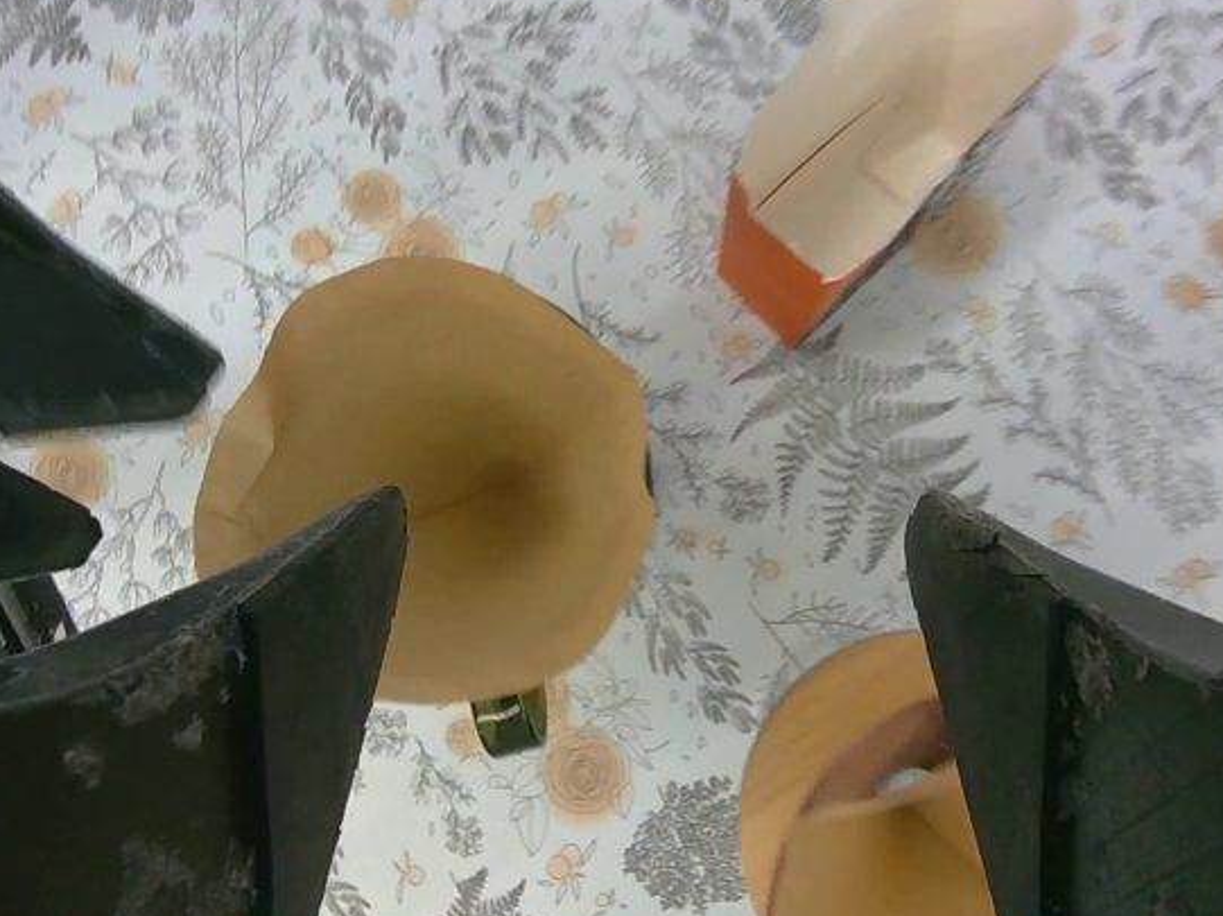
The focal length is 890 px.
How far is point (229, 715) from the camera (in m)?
0.090
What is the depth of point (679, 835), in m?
0.406
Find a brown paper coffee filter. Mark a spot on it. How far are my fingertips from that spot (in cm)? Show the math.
Where the fingertips would meet: at (652, 510), depth ≈ 14.9 cm
Brown paper coffee filter: at (426, 378), depth ≈ 22.8 cm
Forward = object depth − fingertip depth = 22.8 − 14.9 = 7.9 cm
Right of the fingertips ≈ -6.0 cm
Down from the fingertips ≈ -2.4 cm
Total distance = √(forward² + right² + down²) = √(7.9² + (-6.0)² + (-2.4)²) = 10.2 cm
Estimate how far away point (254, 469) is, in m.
0.211
